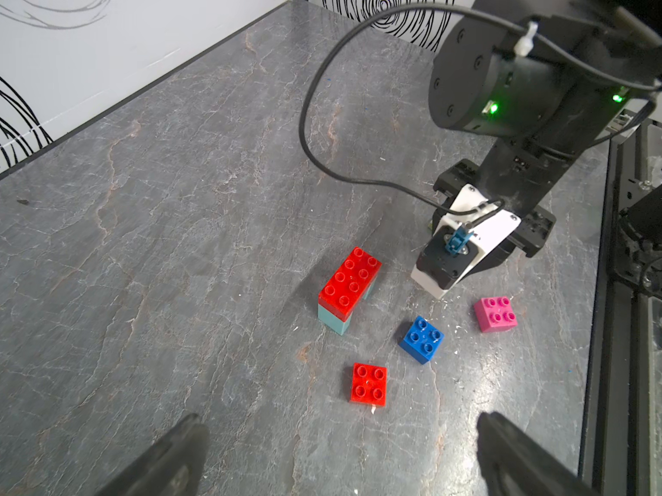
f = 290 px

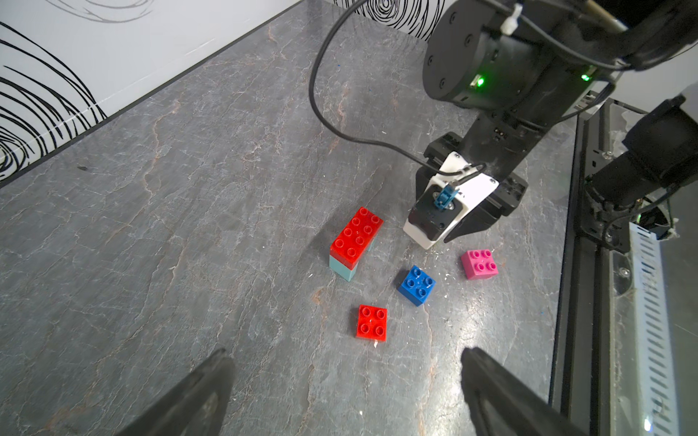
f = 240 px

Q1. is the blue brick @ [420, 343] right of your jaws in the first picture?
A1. yes

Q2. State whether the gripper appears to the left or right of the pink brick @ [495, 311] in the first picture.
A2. left

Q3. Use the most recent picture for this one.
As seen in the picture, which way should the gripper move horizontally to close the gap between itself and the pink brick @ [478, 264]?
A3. right

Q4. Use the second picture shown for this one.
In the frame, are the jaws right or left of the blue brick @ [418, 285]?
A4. left

